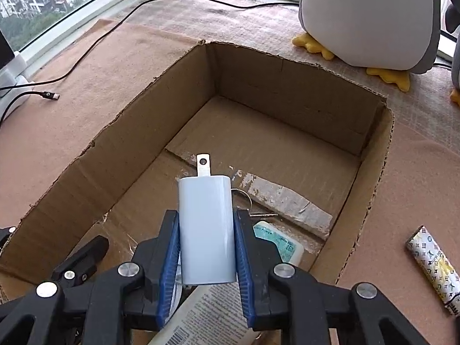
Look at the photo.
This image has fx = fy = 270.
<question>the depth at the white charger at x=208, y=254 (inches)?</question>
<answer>approximately 4 in</answer>
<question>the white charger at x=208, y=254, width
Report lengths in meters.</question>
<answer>approximately 0.02 m</answer>
